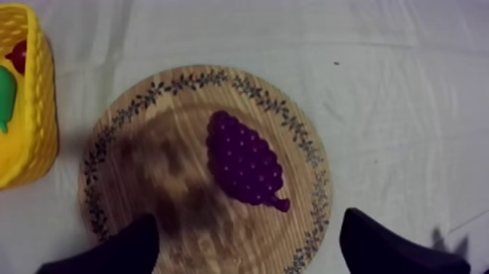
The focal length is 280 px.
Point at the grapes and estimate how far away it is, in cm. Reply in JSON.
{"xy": [244, 160], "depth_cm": 37.2}
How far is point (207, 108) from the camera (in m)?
0.381
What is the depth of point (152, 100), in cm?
36.6
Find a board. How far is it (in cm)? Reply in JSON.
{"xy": [138, 175], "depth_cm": 35.0}
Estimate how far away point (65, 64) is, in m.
0.347
